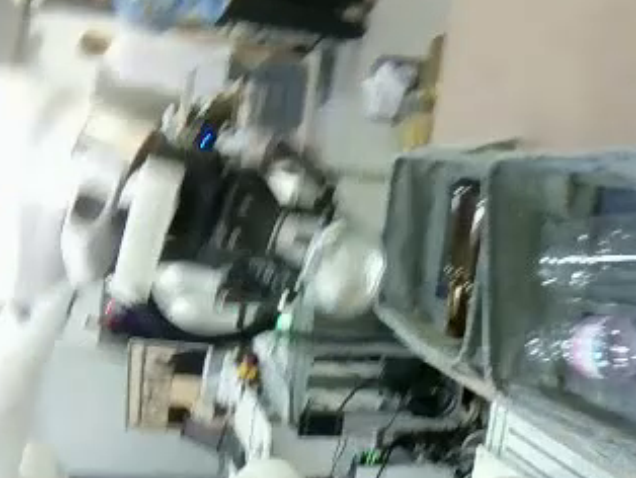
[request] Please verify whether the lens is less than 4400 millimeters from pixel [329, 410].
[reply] yep
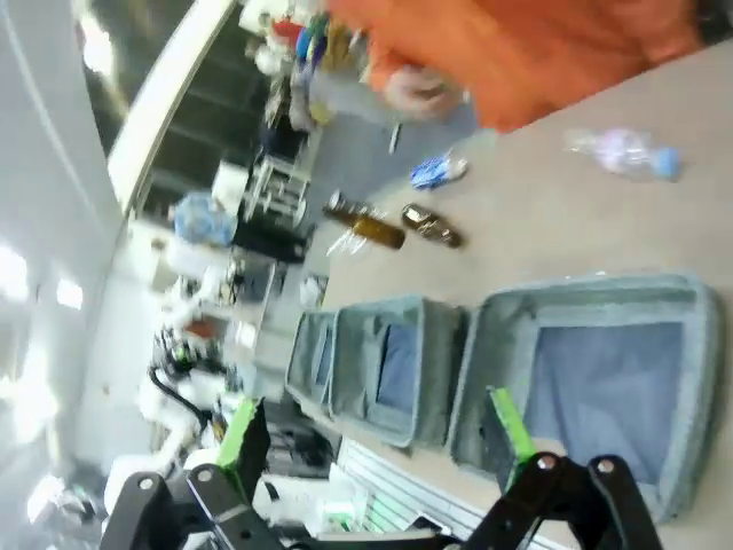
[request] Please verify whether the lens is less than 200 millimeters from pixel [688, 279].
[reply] nope
